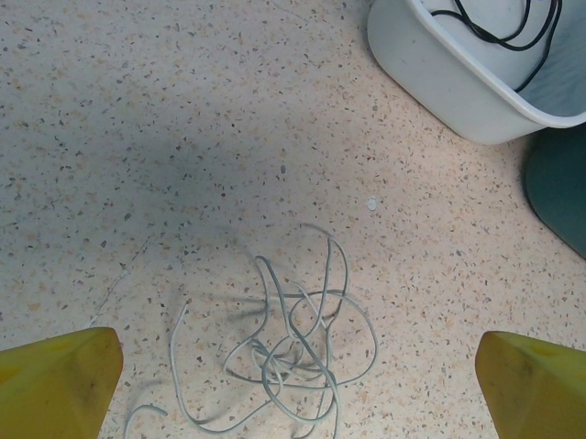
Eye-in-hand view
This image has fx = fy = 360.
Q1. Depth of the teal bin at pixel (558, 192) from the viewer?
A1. I'd say 24.2cm.

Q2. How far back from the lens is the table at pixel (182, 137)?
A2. Roughly 21.2cm from the viewpoint.

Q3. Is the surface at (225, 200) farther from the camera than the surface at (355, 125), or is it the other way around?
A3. The surface at (355, 125) is farther.

